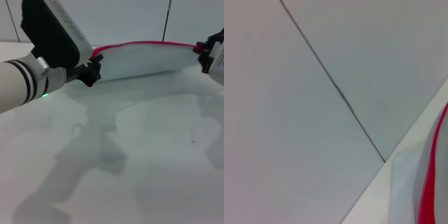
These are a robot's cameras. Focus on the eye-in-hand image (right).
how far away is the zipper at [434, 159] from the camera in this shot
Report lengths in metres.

0.452 m

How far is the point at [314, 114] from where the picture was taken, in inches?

16.1 in

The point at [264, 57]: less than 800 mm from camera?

yes

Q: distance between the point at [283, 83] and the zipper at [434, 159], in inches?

10.3 in

